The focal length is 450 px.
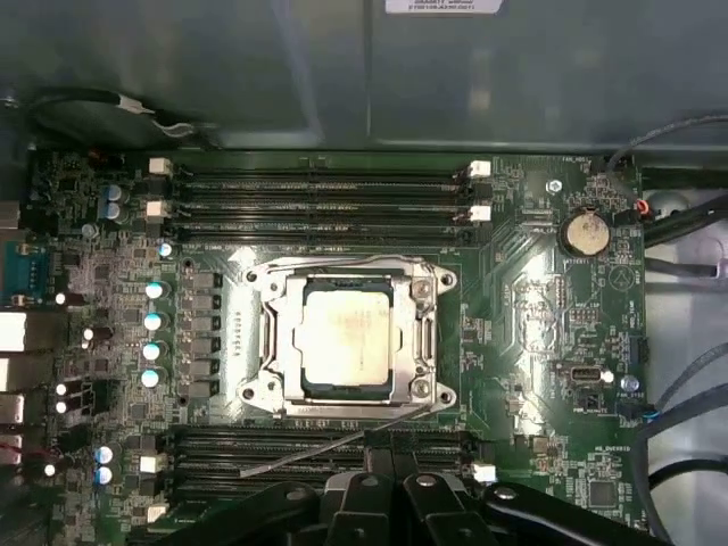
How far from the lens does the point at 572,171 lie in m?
0.224

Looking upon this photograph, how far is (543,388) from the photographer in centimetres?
21.7

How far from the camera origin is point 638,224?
22.1 centimetres

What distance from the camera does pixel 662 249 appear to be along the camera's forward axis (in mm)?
238

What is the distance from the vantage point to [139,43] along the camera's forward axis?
144mm

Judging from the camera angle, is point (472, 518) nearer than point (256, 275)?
Yes

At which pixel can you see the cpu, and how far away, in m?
(347, 338), 0.212 m

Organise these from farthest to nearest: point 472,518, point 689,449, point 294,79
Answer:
point 689,449 → point 294,79 → point 472,518

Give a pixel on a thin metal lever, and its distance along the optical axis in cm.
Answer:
[328,446], 21.5 cm

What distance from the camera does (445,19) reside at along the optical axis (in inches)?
4.94

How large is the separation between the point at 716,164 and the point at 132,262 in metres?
0.306

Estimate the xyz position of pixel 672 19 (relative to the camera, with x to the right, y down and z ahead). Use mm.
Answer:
(85, -71, 122)

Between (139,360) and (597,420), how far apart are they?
0.742 feet

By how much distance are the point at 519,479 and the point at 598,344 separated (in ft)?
0.249

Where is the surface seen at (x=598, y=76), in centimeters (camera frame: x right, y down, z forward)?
(8.1, -7.0, 15.3)

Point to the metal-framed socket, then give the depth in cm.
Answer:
[271,341], 21.5 cm

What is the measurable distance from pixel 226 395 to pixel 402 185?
13.4cm

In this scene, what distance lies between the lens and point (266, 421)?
0.217m

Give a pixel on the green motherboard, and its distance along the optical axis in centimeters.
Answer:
[546, 307], 22.0 centimeters

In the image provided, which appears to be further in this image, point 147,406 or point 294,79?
point 147,406

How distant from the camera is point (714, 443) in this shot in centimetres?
22.8
